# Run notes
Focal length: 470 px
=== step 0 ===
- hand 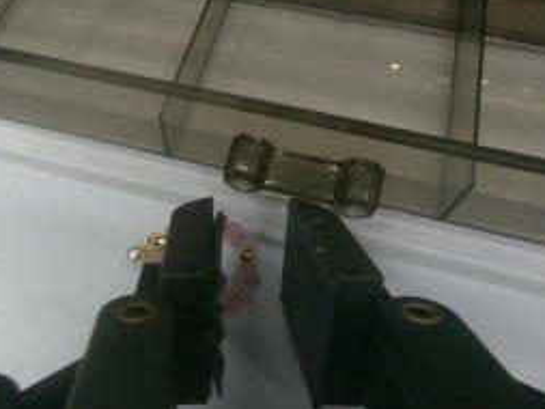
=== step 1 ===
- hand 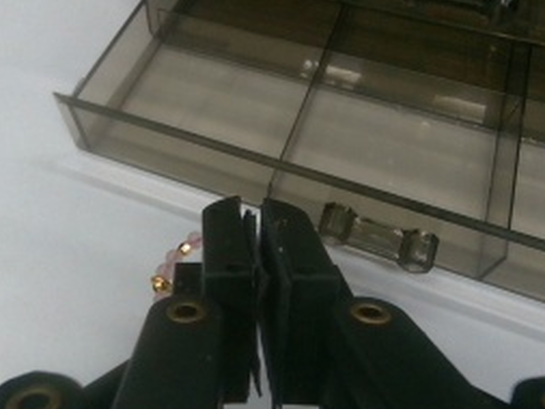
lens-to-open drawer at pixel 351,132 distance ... 19.2 centimetres
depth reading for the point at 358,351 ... 6.5 centimetres
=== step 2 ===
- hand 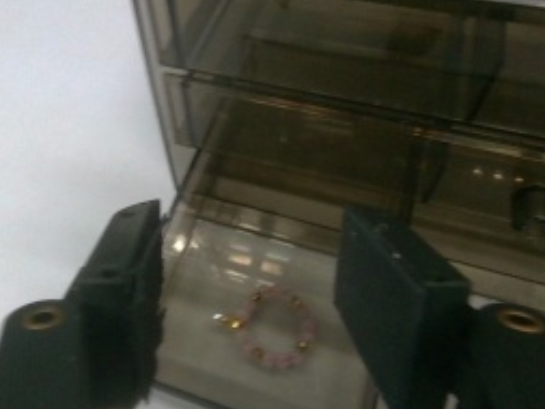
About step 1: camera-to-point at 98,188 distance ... 16.8 centimetres
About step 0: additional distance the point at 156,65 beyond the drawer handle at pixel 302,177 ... 3.3 centimetres
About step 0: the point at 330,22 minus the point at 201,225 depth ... 7.3 centimetres
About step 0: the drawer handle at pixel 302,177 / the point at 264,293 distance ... 2.9 centimetres
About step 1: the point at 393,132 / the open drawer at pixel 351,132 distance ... 1.6 centimetres
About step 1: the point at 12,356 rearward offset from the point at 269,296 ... 5.0 centimetres
